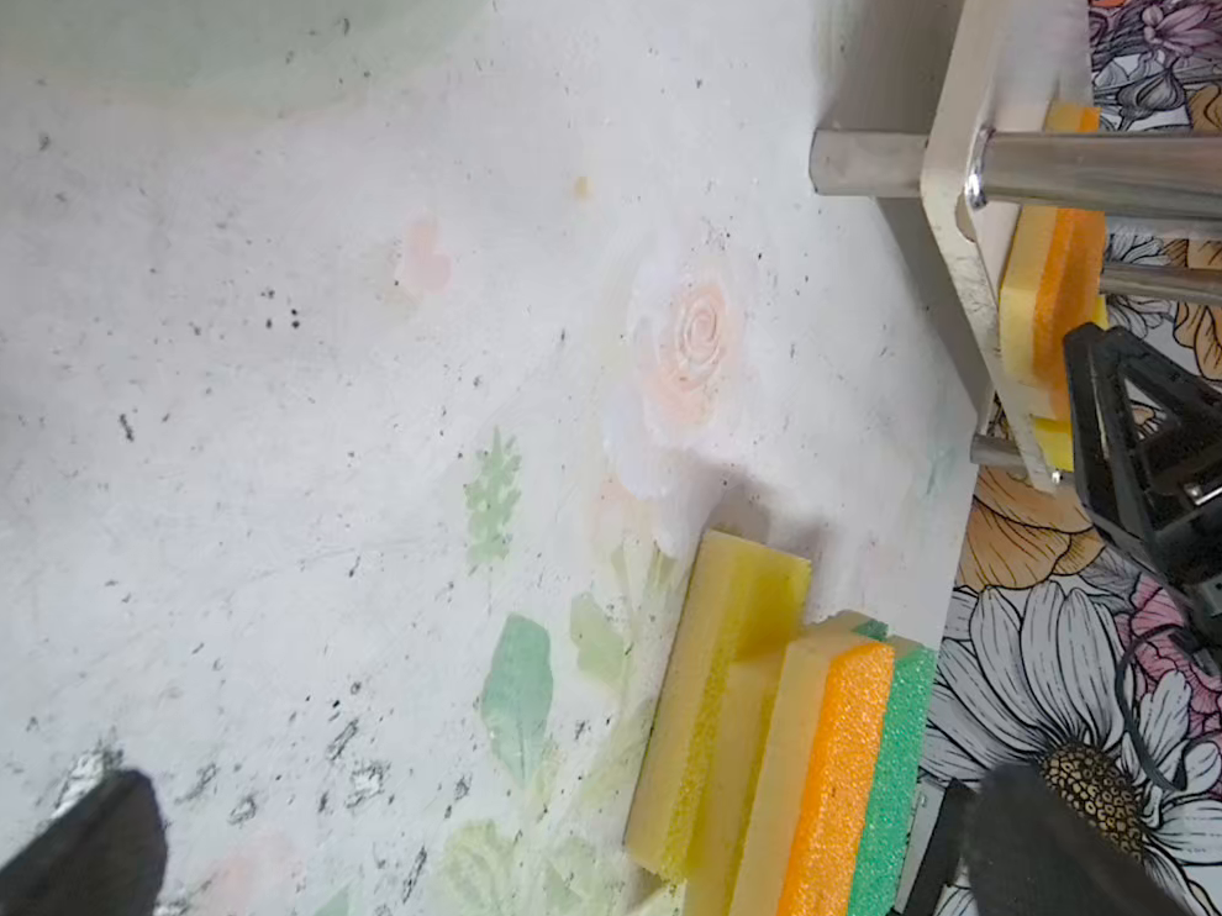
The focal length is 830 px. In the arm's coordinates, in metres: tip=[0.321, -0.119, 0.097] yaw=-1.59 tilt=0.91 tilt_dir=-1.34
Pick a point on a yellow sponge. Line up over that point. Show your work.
Yellow sponge: at (744, 603)
Where the gripper would land: (184, 560)
Gap right in the picture ≈ 0.189 m
Gap up in the picture ≈ -0.092 m
Picture right, in the arm's axes = (cos(yaw), sin(yaw)) = (cos(-1.59), sin(-1.59)) = (-0.019, -1.000)
Picture up, in the arm's axes = (-sin(yaw), cos(yaw)) = (1.000, -0.019)
Move = gap right × picture right + gap up × picture up = 0.189 × (-0.019, -1.000) + (-0.092) × (1.000, -0.019) = (-0.096, -0.187) m
Target = tip + move = (0.321, -0.119) + (-0.096, -0.187) = (0.225, -0.306) m
Length of the move = √((-0.096)² + (-0.187)²) = 0.210 m
Lined up to begin with (within 0.02 m)? 0.210 ≥ 0.02, so no
